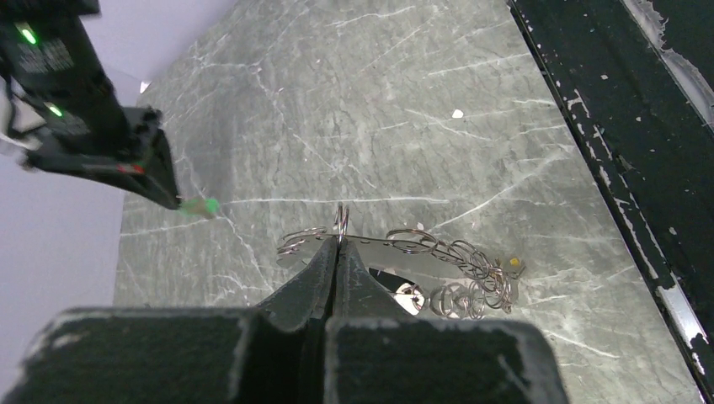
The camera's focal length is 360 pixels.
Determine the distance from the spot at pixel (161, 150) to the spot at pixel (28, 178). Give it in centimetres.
41.3 cm
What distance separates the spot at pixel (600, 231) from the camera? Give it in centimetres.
24.1 cm
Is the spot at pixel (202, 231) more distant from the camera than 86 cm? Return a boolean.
False
